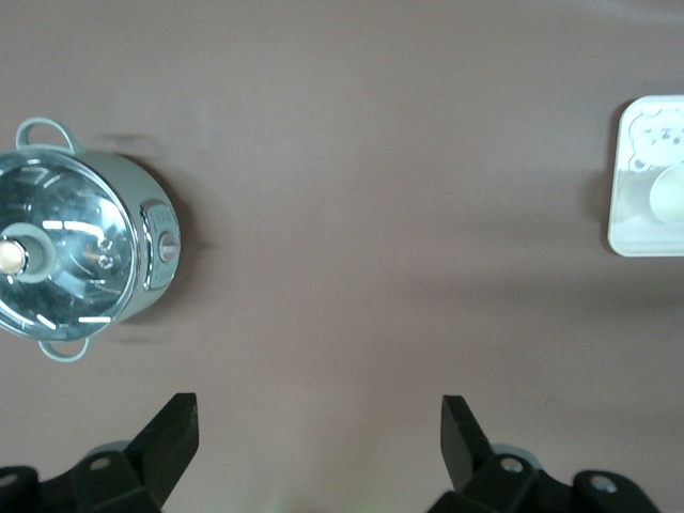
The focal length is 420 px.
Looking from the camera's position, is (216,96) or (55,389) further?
(55,389)

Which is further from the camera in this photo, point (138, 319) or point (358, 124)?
point (138, 319)

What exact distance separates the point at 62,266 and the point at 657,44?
0.866 meters

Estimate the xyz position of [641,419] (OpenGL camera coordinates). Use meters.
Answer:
(0.475, -0.254, -0.658)

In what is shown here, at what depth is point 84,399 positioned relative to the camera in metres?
0.692

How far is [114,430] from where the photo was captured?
0.701 m

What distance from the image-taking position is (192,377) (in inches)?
26.64

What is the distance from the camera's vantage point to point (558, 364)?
64.7cm

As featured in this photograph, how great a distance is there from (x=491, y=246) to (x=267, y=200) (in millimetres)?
340

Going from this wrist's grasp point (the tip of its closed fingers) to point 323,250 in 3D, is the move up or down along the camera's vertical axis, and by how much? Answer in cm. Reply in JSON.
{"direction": "up", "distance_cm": 7.8}

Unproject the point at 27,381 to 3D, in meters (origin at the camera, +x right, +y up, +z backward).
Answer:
(-0.534, -0.201, -0.690)

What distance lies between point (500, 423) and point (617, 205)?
37.9 centimetres

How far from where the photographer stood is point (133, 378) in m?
0.681

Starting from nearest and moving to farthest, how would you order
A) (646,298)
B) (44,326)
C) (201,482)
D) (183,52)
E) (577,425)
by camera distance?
(44,326), (183,52), (646,298), (577,425), (201,482)

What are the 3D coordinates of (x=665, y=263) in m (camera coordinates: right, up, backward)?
(0.476, -0.003, -0.611)

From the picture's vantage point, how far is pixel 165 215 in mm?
562

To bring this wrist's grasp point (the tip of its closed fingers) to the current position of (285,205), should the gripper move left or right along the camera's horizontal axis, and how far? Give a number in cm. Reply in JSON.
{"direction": "left", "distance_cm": 7.8}

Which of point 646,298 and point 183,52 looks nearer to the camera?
point 183,52

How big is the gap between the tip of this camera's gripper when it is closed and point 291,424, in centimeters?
56.7

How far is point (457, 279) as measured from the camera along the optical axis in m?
0.628

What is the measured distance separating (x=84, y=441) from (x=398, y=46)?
32.02 inches

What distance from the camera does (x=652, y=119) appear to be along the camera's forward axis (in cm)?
57.1

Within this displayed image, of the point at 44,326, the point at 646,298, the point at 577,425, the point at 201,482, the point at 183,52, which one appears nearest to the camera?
the point at 44,326

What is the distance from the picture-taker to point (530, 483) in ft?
0.321

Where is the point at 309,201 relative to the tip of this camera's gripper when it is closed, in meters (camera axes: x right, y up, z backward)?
(-0.043, 0.151, -0.451)

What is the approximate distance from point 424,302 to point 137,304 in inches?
16.10

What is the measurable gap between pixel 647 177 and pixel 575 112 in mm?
140
